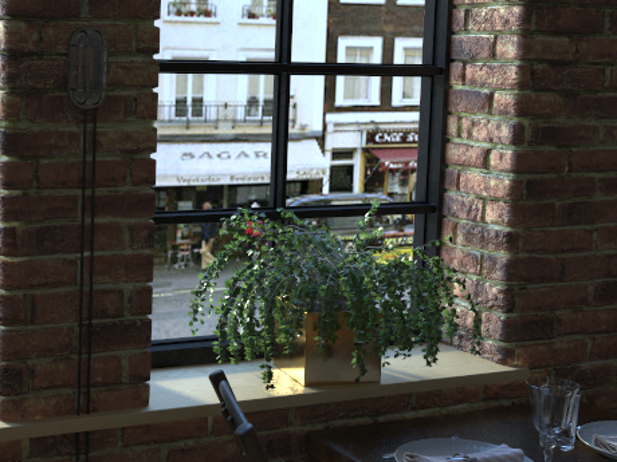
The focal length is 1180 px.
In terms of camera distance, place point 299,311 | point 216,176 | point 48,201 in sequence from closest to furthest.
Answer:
point 48,201 < point 299,311 < point 216,176

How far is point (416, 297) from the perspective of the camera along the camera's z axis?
262cm

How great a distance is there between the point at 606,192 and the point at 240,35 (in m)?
0.96

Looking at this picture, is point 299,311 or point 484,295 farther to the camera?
point 484,295

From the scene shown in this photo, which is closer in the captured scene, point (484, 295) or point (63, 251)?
point (63, 251)

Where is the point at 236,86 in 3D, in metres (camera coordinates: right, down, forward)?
(-0.16, -0.33, 2.70)

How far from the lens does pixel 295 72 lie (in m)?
2.74

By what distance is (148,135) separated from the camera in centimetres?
228

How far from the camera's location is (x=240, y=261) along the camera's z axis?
2780 mm

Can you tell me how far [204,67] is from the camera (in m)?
2.61

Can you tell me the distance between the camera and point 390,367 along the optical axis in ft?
9.15

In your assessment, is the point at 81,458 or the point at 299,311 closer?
the point at 81,458

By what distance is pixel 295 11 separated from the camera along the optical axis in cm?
276

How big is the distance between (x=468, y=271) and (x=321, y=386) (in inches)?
21.6

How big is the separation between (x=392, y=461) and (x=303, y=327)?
13.2 inches

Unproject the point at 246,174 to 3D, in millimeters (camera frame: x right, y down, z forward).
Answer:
(-145, -131, 2751)

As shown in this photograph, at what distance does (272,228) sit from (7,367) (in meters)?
0.82

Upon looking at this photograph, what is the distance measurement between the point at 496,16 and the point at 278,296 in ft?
2.70

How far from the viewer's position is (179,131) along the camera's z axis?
104 inches

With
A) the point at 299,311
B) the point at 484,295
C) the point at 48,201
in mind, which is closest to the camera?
the point at 48,201

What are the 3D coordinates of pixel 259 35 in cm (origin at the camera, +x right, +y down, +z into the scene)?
(-11, -45, 271)

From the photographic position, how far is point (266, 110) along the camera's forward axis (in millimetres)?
2755

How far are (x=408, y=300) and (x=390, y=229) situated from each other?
0.26 meters
